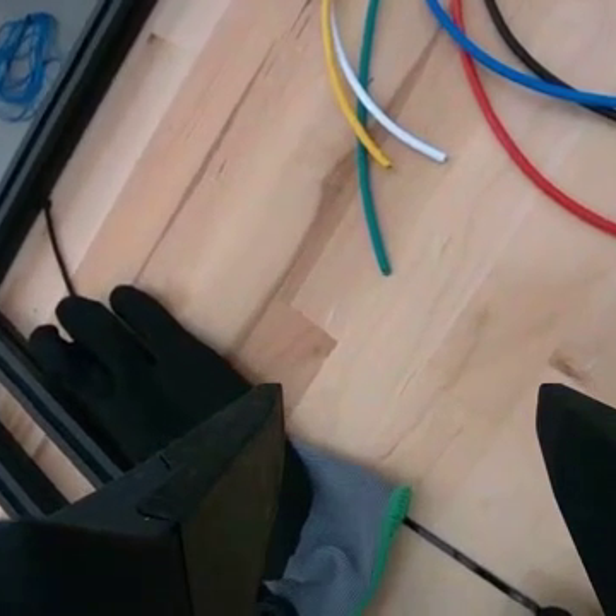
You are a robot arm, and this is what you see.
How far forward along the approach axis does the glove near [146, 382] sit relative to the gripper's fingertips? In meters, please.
About 0.167 m.
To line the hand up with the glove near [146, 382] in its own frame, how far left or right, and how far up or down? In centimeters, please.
Left 12.7 cm / down 7.9 cm.
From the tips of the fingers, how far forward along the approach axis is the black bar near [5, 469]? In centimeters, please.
About 17.9 cm.
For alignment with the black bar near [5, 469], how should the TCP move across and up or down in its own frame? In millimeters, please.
Left 225 mm / down 143 mm.
